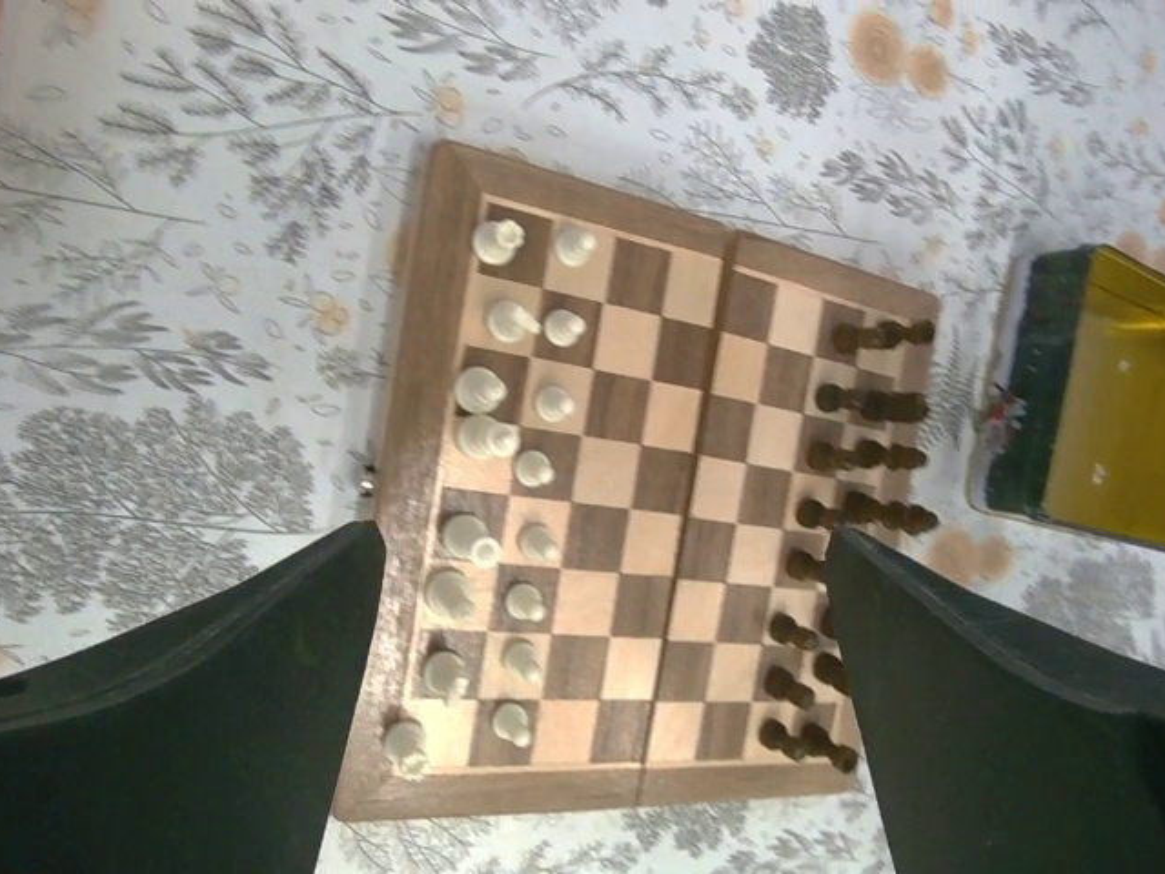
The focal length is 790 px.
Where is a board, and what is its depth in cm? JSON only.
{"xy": [612, 701], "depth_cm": 37.3}
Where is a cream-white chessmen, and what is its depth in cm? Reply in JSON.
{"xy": [499, 235], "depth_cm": 30.7}
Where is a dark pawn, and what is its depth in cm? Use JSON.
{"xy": [783, 687], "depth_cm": 40.5}
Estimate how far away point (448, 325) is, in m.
0.327
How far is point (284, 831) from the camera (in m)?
0.105
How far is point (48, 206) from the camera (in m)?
0.287
